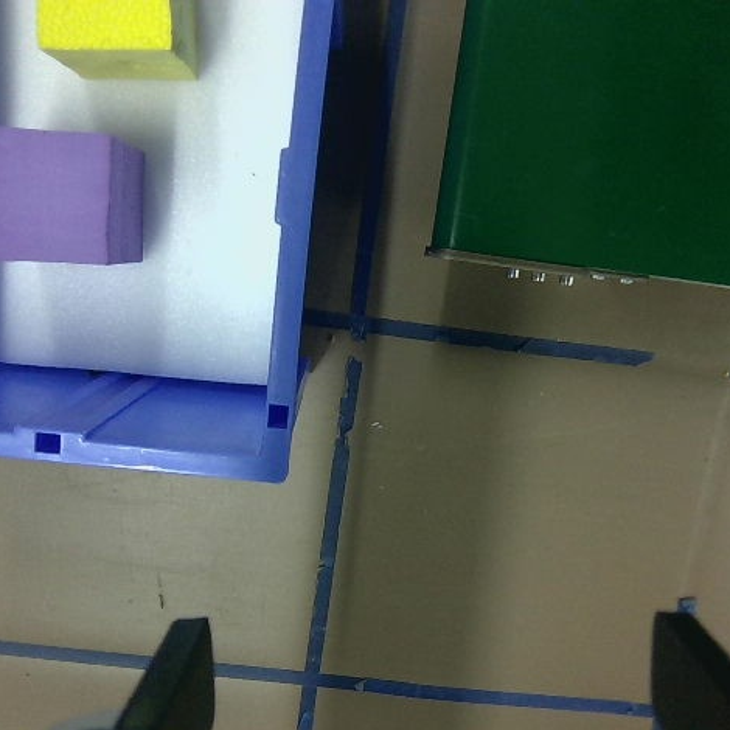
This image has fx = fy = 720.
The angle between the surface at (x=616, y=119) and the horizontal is 2°.
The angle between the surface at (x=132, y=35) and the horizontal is 1°.
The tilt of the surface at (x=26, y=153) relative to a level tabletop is 2°.
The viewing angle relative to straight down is 9°.
